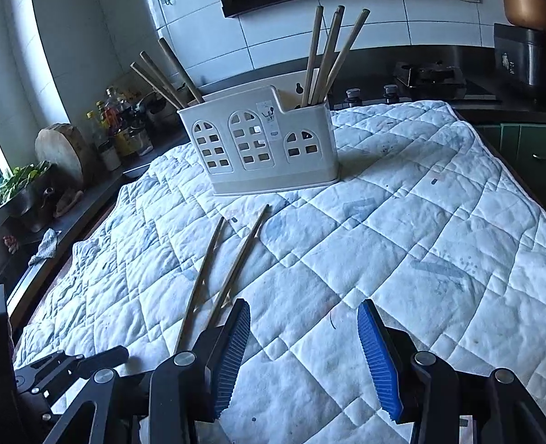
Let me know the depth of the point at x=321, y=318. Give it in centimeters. around 20.8 cm
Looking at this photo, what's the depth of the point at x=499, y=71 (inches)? around 23.7 in
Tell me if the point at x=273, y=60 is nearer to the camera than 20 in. no
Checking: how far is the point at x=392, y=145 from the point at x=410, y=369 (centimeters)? around 39.3 cm
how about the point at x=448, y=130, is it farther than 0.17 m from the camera yes
